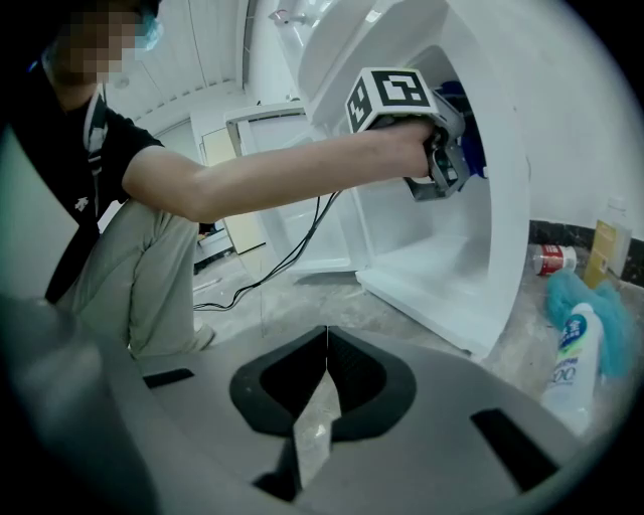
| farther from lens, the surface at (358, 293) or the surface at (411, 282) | the surface at (358, 293) |
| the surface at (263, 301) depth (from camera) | 19.3 inches |
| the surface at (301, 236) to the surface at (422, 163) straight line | 14.7 inches |
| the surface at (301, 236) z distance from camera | 18.0 inches |
